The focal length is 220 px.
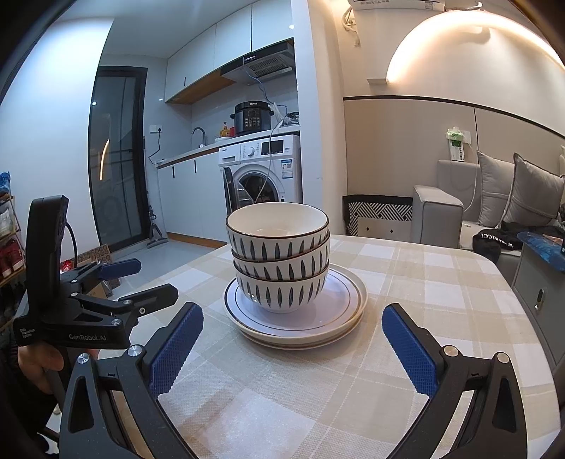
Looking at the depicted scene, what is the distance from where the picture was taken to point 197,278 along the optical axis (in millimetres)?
395

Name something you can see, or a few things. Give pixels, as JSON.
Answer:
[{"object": "top bowl", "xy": [277, 231]}]

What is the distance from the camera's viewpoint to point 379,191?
4.949 feet

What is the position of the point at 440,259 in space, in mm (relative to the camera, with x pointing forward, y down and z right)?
(405, 35, 336)

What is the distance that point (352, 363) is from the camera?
196 mm

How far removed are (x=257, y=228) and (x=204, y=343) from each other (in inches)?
6.27

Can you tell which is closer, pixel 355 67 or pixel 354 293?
pixel 354 293

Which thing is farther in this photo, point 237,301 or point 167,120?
point 167,120

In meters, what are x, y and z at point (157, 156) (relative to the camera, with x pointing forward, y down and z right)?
(2.009, -1.018, -1.568)

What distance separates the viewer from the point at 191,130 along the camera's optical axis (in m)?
2.32

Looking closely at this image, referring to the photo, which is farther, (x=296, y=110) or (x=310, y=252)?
(x=296, y=110)

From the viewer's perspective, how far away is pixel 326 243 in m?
0.23

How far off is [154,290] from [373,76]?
5.969ft

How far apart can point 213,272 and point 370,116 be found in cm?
155.4

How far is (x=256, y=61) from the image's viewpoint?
1.29 meters

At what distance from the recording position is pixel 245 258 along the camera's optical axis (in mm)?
214

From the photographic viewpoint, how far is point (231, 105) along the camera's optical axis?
1.92m

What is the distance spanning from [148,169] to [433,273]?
2.65 m
